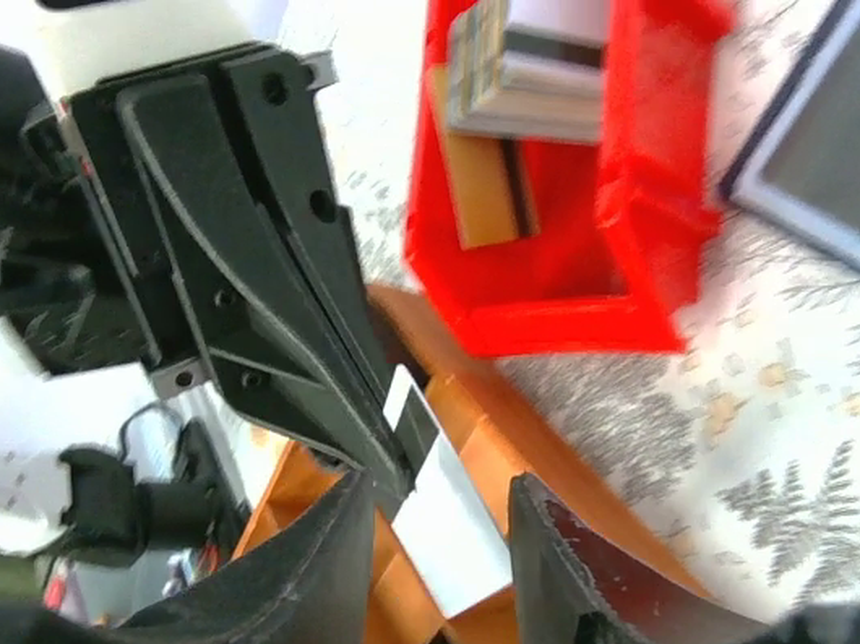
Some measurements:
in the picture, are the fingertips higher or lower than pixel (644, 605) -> The fingertips are higher in the picture.
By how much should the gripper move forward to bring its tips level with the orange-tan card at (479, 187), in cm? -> Approximately 21.6 centimeters.
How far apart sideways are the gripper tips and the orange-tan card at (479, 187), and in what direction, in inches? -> About 0.7 inches to the right.
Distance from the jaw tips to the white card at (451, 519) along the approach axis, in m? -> 0.007 meters more.
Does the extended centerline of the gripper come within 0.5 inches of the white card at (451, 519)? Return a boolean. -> False
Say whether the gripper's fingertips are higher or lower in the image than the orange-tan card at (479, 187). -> The gripper's fingertips are lower in the image.
